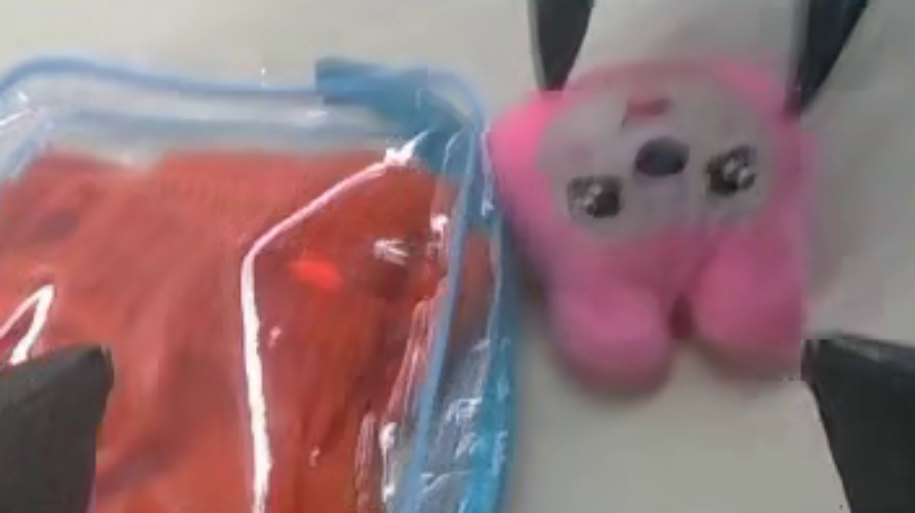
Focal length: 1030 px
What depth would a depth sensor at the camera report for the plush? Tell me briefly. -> Maybe 29.2 cm.
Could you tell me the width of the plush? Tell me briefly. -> Something like 8.2 cm.
